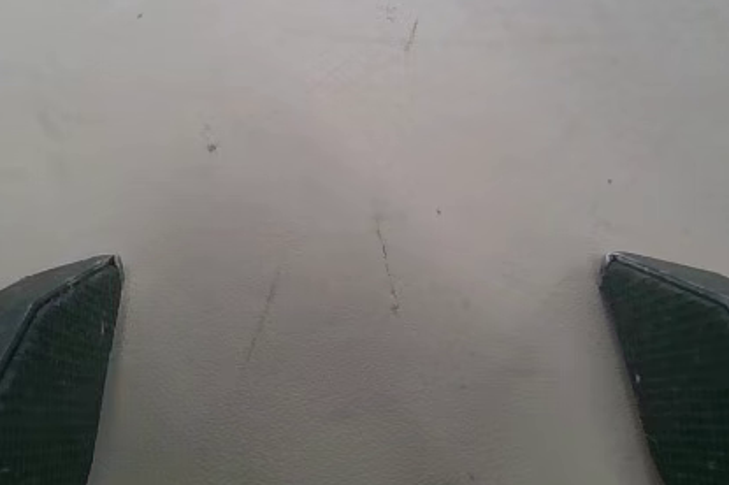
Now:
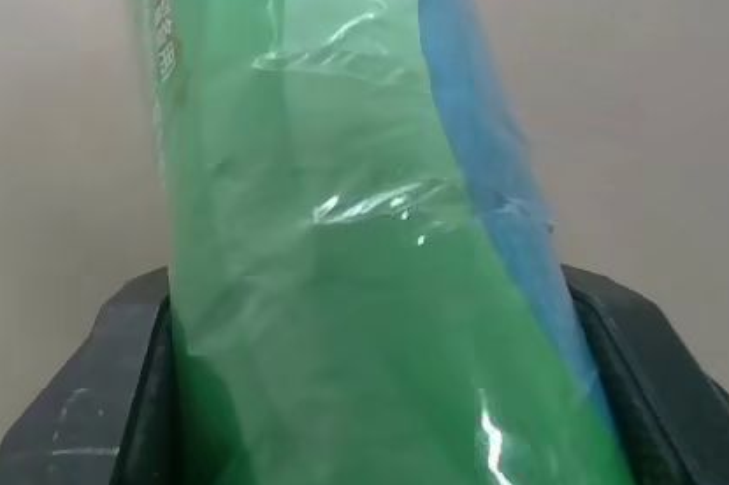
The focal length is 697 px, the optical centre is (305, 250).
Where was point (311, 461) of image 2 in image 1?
out of view
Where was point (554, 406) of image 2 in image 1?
out of view
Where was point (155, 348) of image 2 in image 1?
on the gripper
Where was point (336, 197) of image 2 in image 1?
out of view
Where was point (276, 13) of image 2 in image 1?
out of view
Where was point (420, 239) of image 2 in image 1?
out of view
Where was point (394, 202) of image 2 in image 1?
out of view
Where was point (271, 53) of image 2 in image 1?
out of view
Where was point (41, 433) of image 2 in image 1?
on the gripper
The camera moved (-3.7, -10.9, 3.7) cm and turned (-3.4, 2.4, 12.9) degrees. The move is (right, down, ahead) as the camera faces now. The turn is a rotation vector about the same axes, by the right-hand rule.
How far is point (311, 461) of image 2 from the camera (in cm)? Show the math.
In image 1: out of view, so can't triangulate
Depth by eye ≈ 6.1 cm
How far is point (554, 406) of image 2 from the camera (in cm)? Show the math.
In image 1: out of view, so can't triangulate
Depth by eye ≈ 6.2 cm
